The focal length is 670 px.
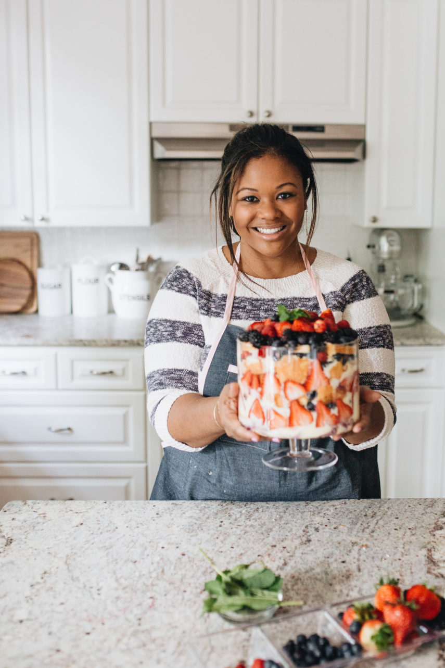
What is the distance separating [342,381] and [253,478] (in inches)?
19.0

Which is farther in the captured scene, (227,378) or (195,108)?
(195,108)

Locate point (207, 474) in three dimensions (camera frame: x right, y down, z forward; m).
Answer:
(-0.03, 0.29, 1.37)

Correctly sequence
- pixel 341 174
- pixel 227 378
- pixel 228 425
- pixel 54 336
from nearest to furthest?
pixel 228 425, pixel 227 378, pixel 54 336, pixel 341 174

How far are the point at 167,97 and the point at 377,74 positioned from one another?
32.2 inches

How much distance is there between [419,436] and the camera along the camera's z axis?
2.55 metres

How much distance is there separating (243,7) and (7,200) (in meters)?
1.18

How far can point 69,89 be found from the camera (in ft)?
8.49

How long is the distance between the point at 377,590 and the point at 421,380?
68.9 inches

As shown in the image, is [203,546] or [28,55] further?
[28,55]

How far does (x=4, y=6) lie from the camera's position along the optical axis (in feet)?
8.33

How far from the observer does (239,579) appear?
90cm

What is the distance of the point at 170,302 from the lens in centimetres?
136

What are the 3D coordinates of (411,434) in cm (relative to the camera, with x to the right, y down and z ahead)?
(72, 38, 254)

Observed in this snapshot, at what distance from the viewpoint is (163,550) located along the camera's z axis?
3.47ft

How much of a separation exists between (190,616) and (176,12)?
2.29 m

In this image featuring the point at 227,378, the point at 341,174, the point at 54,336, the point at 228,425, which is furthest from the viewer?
the point at 341,174

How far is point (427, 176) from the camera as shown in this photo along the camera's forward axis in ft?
8.73

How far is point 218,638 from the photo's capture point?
0.78m

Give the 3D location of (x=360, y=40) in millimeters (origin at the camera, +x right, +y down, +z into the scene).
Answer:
(529, -1123, 2562)

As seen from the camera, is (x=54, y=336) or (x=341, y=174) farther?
(x=341, y=174)

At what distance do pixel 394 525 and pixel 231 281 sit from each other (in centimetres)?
58

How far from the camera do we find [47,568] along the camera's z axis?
3.31 feet
